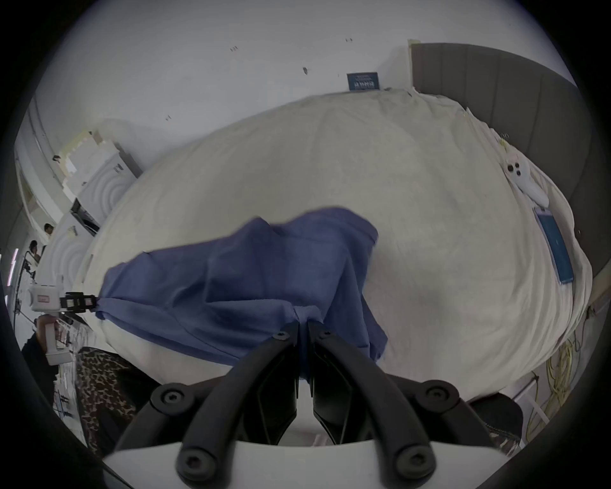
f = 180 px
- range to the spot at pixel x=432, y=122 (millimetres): 316
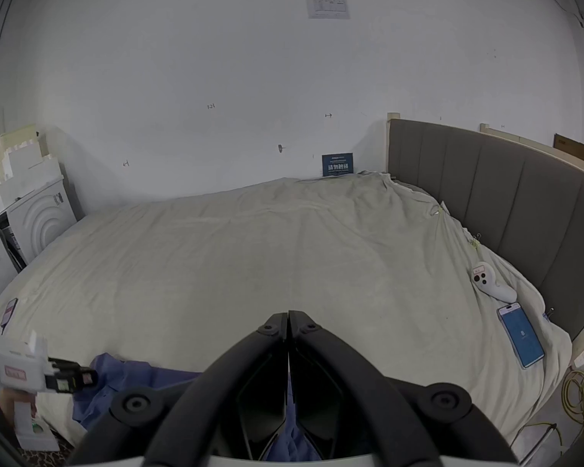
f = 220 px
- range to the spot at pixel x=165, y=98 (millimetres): 897
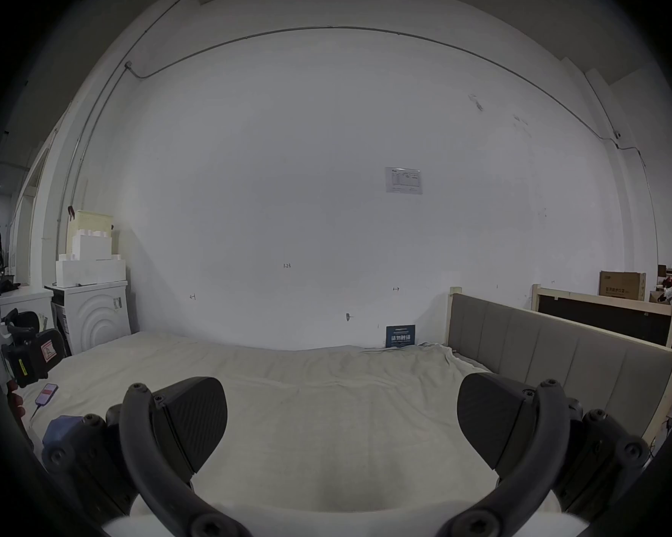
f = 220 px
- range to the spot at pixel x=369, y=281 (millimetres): 1174
